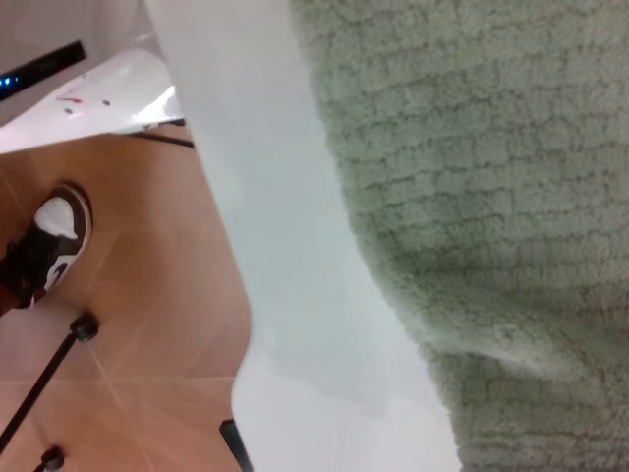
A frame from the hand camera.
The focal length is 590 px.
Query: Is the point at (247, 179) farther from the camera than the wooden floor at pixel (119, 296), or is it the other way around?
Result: That would be the wooden floor at pixel (119, 296).
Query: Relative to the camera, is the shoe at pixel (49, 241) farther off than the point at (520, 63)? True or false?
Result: True
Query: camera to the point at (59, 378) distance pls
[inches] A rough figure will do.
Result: Close to 54 in.
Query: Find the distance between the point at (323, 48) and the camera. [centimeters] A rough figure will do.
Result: 15 cm from the camera.
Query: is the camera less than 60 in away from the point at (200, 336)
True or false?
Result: True
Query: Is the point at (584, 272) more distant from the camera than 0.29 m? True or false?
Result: False
